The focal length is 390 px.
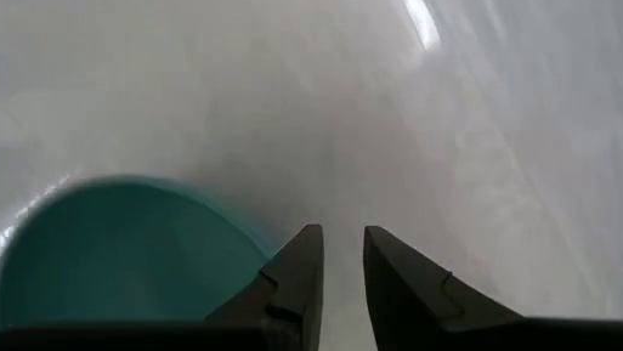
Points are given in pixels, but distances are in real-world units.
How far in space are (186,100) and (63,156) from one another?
89 mm

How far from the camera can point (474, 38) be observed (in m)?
0.20

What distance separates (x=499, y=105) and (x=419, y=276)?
0.16 meters

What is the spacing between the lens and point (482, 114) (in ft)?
0.68

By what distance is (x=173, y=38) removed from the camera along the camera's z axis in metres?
0.22

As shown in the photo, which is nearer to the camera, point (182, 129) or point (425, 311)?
point (425, 311)

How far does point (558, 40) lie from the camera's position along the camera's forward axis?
0.20 meters

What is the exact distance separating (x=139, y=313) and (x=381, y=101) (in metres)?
0.18

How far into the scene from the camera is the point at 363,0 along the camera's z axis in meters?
0.21

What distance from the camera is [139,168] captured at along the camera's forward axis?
0.769 feet

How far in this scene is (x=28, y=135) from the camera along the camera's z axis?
0.24 metres

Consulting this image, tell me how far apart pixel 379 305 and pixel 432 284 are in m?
0.02

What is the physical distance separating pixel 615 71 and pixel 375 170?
126 mm

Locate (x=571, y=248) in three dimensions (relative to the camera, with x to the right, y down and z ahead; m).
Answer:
(0.138, 0.039, 0.212)

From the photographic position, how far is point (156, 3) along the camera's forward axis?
0.715ft

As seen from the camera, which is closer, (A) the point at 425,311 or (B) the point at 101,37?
(A) the point at 425,311

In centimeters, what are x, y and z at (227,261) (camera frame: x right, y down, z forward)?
(-4.9, 5.0, 22.8)

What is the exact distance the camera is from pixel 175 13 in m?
0.22

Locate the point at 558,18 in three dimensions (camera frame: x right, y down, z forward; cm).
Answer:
(12.2, -7.7, 19.7)

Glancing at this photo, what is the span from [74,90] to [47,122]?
27 mm
